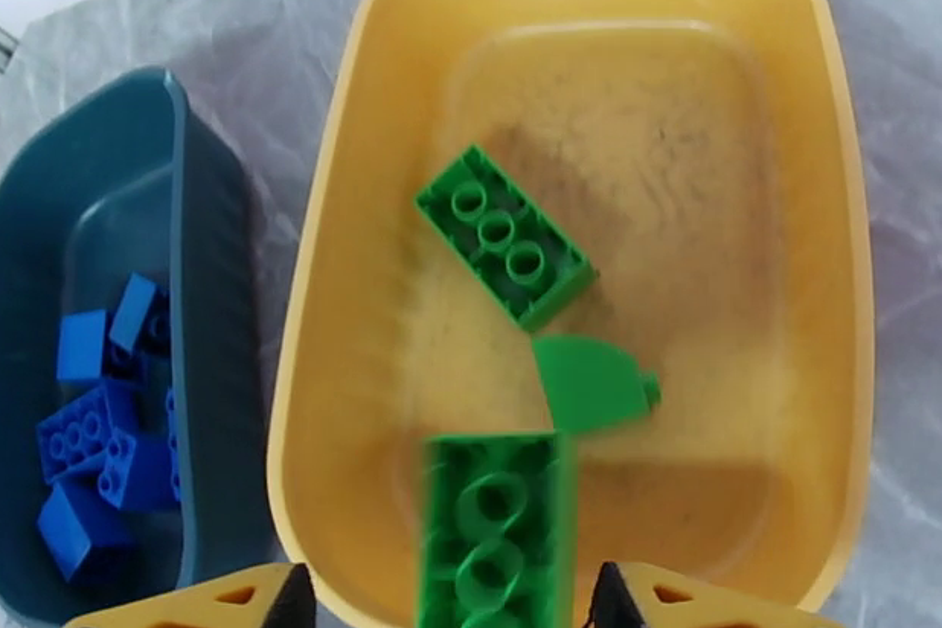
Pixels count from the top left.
**Along the horizontal axis, does the yellow tub near (325, 310) sit right of the gripper?**
No.

**Which horizontal direction must the teal tub near (209, 264) itself travel to be centred in the picture?**
Right.

**Moving forward 7.2 centimetres, would the gripper's fingertips stop short of the teal tub near (209, 264)?**
Yes.

